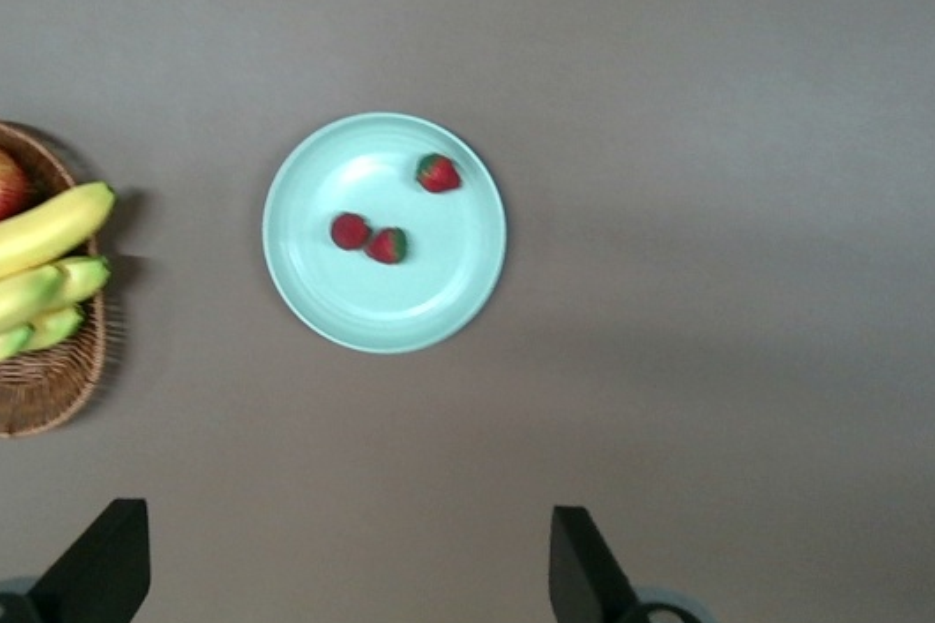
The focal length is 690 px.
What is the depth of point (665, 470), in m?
0.617
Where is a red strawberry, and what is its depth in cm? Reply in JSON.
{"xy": [436, 173], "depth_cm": 54.4}
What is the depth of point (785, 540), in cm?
62.5
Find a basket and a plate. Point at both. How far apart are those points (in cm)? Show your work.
Basket: pixel (25, 394), depth ≈ 62.0 cm
Plate: pixel (374, 306), depth ≈ 59.3 cm
Gap in the image plane ≈ 33.0 cm
Depth gap = 62.0 − 59.3 = 2.7 cm
Distance = √(gap in the image plane² + depth gap²) = √(33.0² + 2.7²) = 33.1 cm
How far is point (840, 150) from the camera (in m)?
0.556
